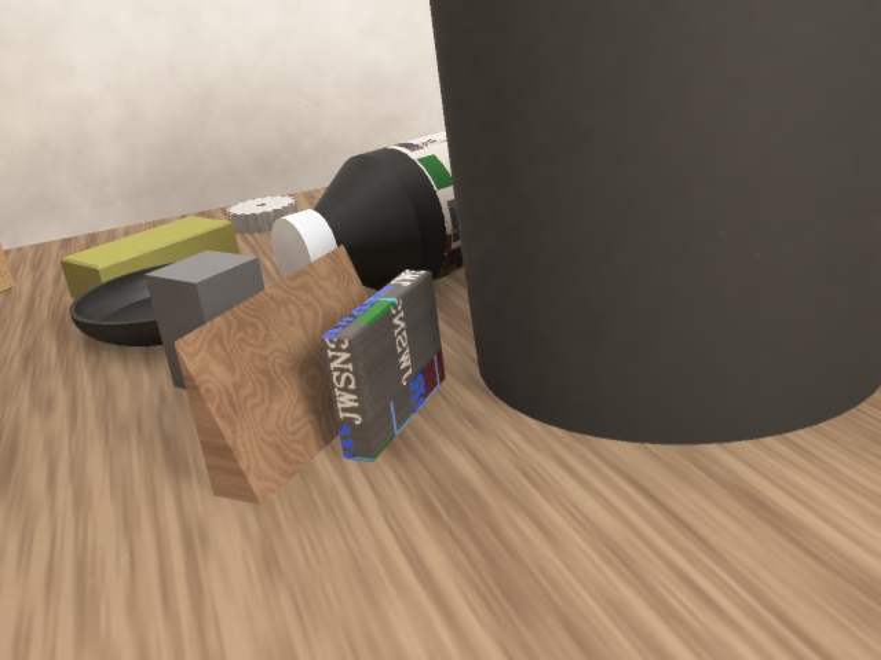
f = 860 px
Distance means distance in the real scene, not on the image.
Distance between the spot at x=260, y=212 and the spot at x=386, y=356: 28.0 cm
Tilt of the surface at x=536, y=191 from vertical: 1 deg
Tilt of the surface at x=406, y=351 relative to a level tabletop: 90 deg
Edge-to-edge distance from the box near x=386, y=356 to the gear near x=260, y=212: 24.3 cm
